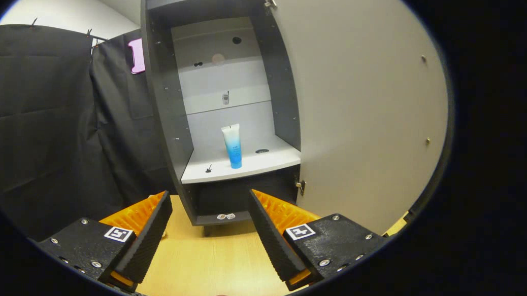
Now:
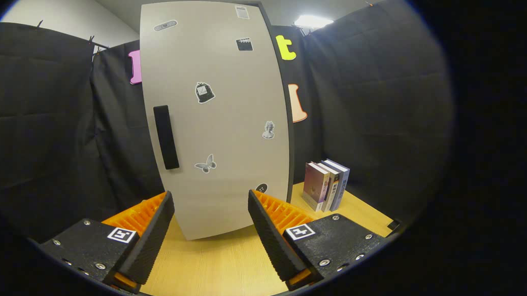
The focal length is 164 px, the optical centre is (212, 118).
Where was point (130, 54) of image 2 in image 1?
[130, 44]
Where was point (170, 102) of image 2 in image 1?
moved
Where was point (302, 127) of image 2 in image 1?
hidden
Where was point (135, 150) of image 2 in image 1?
[140, 142]
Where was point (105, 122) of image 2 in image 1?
[107, 115]
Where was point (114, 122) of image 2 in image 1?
[117, 114]
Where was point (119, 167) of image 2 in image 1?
[124, 161]
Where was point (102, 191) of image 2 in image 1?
[107, 188]
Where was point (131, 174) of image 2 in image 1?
[137, 168]
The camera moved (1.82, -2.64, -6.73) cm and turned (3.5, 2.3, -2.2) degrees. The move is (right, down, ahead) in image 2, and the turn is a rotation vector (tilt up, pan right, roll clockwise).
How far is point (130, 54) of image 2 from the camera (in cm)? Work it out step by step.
Same point in image 1: (130, 44)
Lens distortion: too large to triangulate
Depth: about 93.5 cm
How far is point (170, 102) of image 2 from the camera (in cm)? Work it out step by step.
Same point in image 1: it moved, so can't triangulate
Depth: about 29.3 cm
